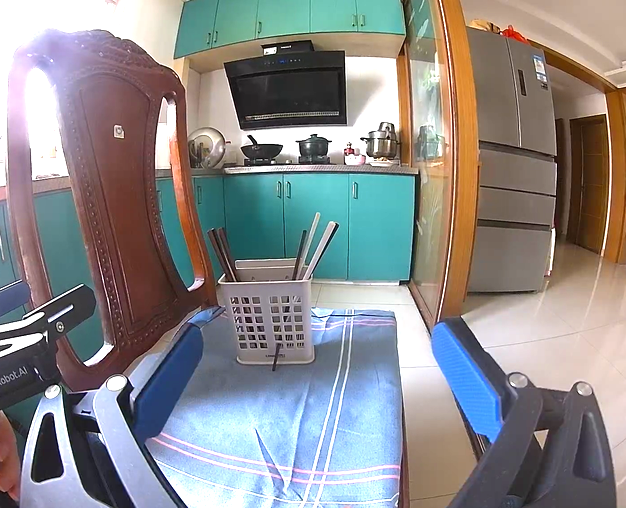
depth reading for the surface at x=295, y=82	5.8 feet
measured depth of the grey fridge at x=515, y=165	4.4 feet
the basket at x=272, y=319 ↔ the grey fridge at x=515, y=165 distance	5.8 feet
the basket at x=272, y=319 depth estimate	1.4 feet
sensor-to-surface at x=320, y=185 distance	5.6 feet
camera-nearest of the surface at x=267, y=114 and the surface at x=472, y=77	The surface at x=472, y=77
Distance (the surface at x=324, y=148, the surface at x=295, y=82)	1.9 feet
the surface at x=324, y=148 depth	6.2 feet
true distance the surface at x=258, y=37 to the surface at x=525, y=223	7.5 feet
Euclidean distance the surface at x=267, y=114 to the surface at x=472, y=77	5.1 feet
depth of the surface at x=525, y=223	4.7 feet
